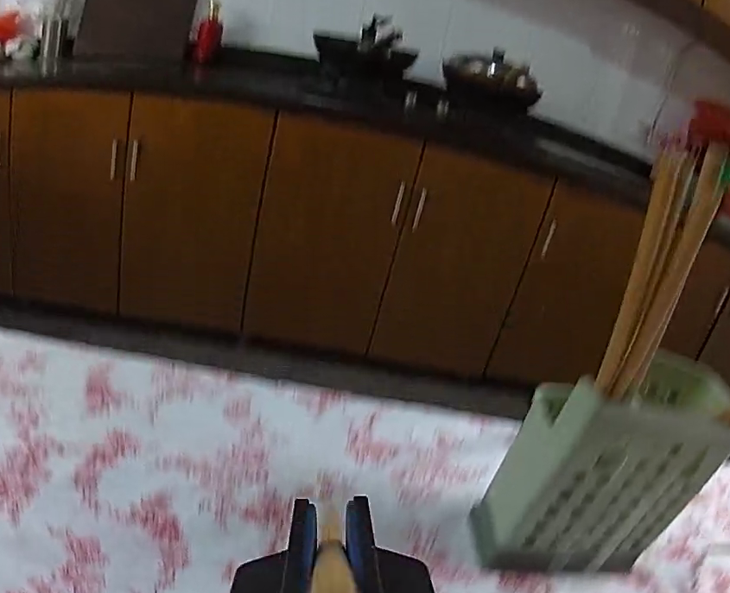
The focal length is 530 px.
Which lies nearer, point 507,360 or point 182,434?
point 182,434

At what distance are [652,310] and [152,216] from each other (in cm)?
135.5

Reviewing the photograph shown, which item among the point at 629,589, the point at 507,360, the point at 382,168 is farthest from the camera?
the point at 507,360

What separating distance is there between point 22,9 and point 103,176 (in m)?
0.929

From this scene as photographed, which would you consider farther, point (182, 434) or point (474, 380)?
point (474, 380)

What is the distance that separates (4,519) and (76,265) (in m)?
1.335

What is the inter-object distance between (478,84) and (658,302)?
4.666 feet

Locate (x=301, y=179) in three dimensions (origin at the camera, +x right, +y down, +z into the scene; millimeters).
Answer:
(-156, -300, 1335)

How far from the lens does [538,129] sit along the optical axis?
1844 mm

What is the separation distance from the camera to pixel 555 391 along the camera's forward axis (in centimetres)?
29.1

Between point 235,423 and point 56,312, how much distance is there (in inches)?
56.11

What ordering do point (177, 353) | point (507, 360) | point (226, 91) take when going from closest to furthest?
point (226, 91) → point (177, 353) → point (507, 360)

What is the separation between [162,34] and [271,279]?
95.8cm

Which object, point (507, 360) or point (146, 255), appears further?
point (507, 360)

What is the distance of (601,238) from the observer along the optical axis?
144.3cm

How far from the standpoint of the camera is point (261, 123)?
1.264 m

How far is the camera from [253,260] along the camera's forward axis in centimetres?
142.3

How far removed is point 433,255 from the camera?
1450mm

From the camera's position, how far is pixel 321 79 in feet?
5.162

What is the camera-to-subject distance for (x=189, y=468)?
304 millimetres

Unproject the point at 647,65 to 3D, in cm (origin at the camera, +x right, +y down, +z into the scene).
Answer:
(109.7, -94.3, 173.7)

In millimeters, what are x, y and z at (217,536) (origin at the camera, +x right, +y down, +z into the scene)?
(-81, 131, 265)

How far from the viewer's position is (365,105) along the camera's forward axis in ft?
4.378
